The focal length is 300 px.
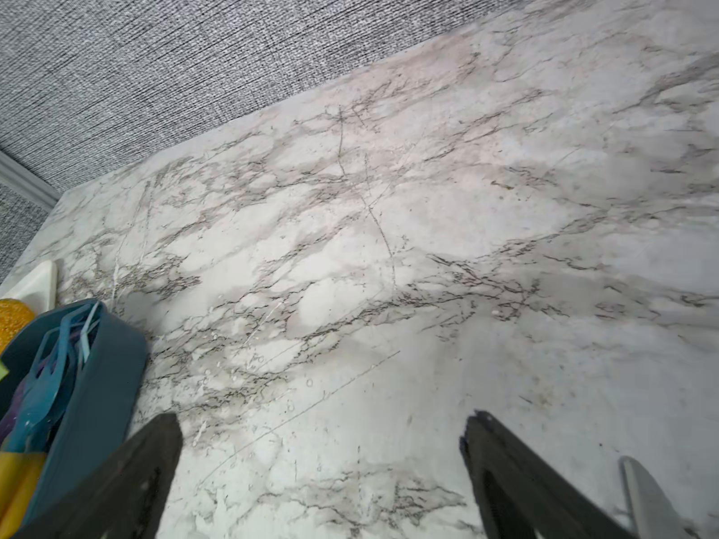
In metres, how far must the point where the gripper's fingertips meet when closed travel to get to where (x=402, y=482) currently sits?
0.132

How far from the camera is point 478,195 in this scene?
11.26 inches

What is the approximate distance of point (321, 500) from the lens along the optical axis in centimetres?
20.3

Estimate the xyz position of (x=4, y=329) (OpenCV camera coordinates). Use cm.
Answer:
(-49.3, 7.8, 35.9)

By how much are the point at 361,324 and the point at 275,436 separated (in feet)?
0.348

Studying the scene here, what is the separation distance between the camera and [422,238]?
0.923ft

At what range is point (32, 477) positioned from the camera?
0.726 feet

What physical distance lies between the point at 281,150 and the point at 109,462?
42.4cm

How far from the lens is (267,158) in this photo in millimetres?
432

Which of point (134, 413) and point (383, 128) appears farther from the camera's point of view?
point (383, 128)

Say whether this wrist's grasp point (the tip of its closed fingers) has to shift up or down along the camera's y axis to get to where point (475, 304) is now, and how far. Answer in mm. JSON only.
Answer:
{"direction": "up", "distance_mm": 24}

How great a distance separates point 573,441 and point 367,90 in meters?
0.423

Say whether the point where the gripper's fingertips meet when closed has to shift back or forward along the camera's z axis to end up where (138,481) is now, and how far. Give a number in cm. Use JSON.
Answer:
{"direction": "back", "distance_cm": 2.4}

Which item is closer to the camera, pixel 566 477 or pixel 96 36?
pixel 566 477

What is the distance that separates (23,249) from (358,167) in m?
0.794

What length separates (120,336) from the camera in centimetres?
27.4

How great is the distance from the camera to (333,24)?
42.6 centimetres

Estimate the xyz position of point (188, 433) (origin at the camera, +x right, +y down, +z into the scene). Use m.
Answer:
(-0.154, 0.137, 0.255)

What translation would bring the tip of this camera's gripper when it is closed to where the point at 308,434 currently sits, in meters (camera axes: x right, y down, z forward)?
(-0.027, 0.067, 0.131)

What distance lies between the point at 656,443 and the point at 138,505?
0.233 m

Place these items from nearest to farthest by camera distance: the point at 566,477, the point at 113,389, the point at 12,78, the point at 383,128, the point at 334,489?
1. the point at 566,477
2. the point at 334,489
3. the point at 113,389
4. the point at 383,128
5. the point at 12,78

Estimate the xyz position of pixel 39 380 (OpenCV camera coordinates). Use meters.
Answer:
(-0.287, 0.094, 0.237)

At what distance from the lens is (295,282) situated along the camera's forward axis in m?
0.302

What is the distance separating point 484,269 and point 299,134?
32.2 cm

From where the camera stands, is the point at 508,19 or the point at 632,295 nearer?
the point at 632,295

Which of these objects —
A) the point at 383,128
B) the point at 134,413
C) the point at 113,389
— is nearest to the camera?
the point at 113,389

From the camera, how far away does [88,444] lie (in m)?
0.227
